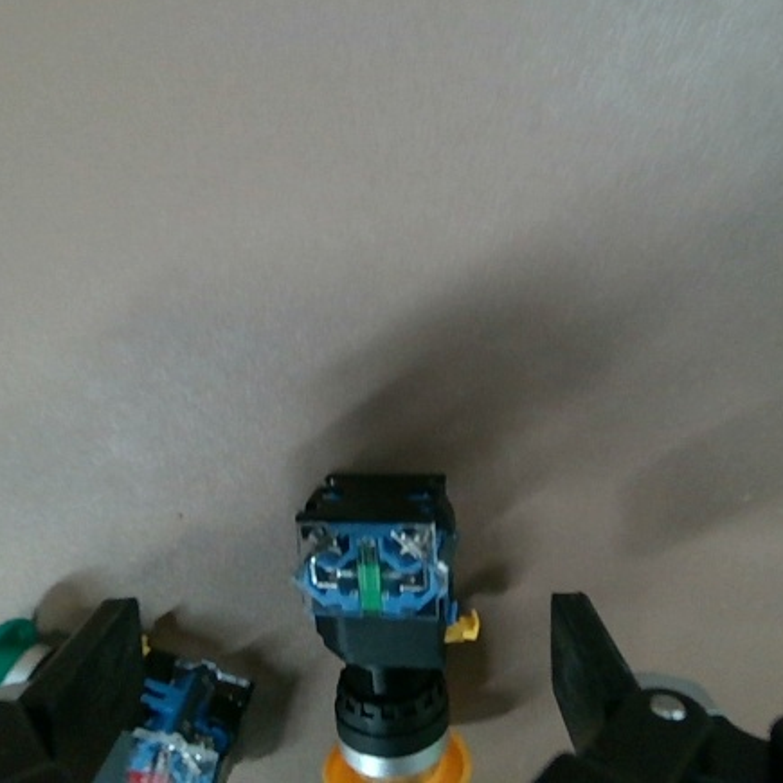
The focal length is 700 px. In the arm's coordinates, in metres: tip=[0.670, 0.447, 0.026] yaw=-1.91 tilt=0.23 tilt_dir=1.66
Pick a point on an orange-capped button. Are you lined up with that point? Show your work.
Orange-capped button: at (373, 589)
Where the gripper would land: (347, 607)
Gap right in the image ≈ 0.007 m
Gap up in the image ≈ 0.007 m
Image right, in the arm's axes = (cos(yaw), sin(yaw)) = (cos(-1.91), sin(-1.91)) = (-0.333, -0.943)
Image up, in the arm's axes = (-sin(yaw), cos(yaw)) = (0.943, -0.333)
Move = gap right × image right + gap up × image up = 0.007 × (-0.333, -0.943) + 0.007 × (0.943, -0.333) = (0.004, -0.009) m
New position = tip + move = (0.670, 0.447) + (0.004, -0.009) = (0.674, 0.438) m
Length of the move = √(0.004² + (-0.009)²) = 0.010 m
Lined up (within 0.02 m)? 0.010 < 0.02, so yes
